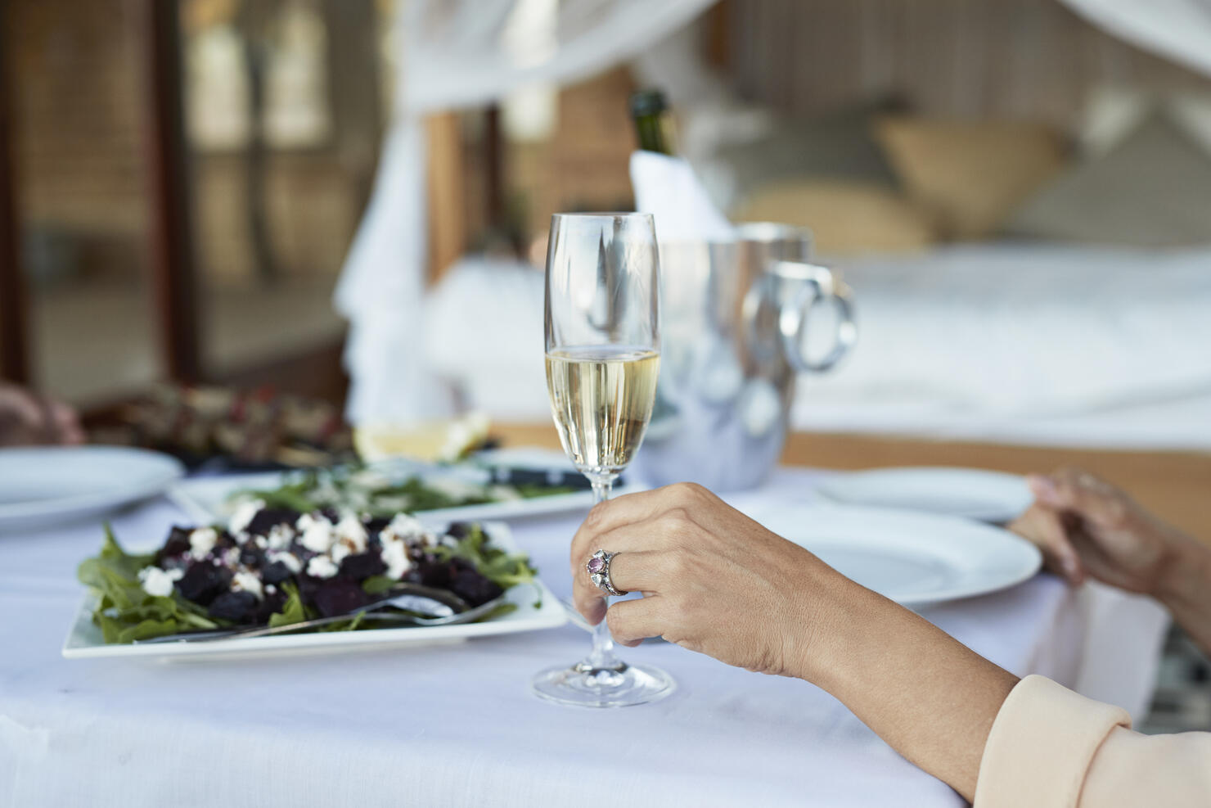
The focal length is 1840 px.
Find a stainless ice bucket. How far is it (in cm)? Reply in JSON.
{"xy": [738, 354], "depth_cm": 120.4}
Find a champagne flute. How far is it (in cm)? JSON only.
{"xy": [602, 399], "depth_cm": 88.7}
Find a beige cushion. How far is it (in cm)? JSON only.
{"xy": [842, 216], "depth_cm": 317.7}
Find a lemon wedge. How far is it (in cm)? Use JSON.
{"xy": [421, 439], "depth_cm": 137.5}
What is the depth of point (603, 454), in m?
0.90
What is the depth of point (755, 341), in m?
1.21
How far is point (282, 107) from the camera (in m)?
4.11
